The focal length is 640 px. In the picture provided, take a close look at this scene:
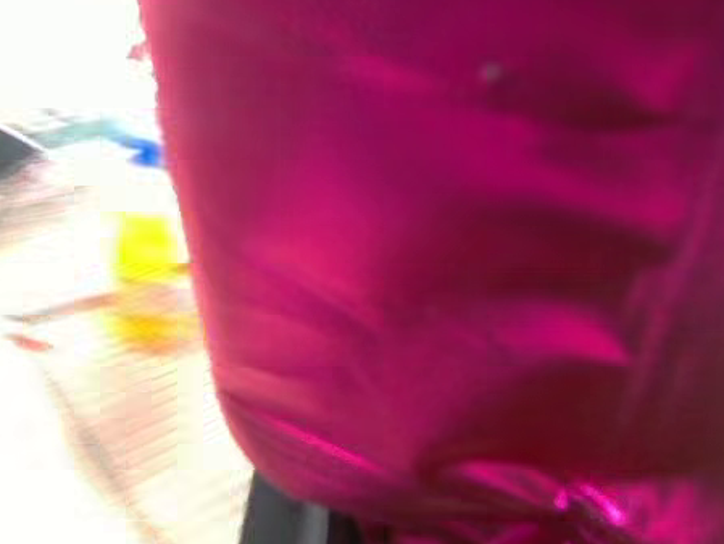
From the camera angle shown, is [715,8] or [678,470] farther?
[678,470]

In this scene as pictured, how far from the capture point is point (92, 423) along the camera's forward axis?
40.7cm

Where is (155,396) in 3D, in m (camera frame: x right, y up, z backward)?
(-0.140, -0.084, -0.437)

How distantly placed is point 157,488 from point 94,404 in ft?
0.275

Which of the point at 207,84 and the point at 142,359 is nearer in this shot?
the point at 207,84

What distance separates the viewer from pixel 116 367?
457 mm

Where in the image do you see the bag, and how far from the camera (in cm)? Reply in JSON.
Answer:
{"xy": [513, 255], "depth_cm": 5.4}

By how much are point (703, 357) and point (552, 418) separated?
0.015 meters

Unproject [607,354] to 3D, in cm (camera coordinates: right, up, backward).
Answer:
(2.2, -0.7, -5.7)

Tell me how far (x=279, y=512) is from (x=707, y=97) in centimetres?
5.5

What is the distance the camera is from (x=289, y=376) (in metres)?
0.061

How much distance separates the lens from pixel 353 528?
6.5 centimetres

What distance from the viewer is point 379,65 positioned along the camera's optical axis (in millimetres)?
48

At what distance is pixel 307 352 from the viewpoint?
0.058 meters

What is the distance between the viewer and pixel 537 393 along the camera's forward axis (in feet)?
0.196

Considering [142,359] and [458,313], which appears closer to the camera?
[458,313]

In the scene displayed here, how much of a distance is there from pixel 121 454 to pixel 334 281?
38.3cm

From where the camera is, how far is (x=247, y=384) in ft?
0.211
